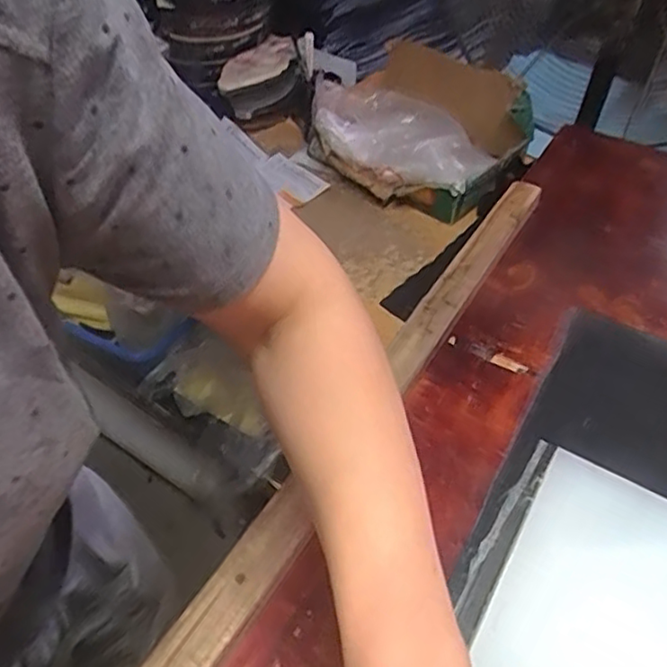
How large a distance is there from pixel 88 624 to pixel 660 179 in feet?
2.668

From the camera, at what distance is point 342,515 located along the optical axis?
28.1 centimetres

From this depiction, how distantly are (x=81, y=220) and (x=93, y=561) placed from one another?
14.00 inches

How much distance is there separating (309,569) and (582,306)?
377 millimetres

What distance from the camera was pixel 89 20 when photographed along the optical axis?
0.675ft

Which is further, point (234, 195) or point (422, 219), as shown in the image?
point (422, 219)

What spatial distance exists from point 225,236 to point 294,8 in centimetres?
109.2

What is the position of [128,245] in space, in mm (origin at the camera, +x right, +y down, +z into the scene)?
(-83, -36, 263)

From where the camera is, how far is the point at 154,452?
137.8cm

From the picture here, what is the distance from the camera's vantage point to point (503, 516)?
1.452 feet

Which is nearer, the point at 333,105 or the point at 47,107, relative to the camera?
the point at 47,107

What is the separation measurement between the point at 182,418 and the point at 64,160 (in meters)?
1.096

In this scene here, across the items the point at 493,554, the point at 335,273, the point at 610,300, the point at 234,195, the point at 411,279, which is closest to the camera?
the point at 234,195

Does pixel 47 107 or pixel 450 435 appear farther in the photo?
pixel 450 435

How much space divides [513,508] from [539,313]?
237 mm

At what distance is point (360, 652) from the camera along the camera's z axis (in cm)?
26.0

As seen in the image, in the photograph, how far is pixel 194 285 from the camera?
0.284 m

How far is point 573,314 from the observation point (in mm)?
613

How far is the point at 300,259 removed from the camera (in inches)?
12.68

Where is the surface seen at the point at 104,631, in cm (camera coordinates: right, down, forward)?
(-20.4, 26.5, 58.0)

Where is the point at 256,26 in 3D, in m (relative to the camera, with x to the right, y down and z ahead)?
(-0.142, -0.566, 1.194)

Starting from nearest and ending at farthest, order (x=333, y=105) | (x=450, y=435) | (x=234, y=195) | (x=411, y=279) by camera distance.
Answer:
(x=234, y=195), (x=450, y=435), (x=411, y=279), (x=333, y=105)

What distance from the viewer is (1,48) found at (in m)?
0.194
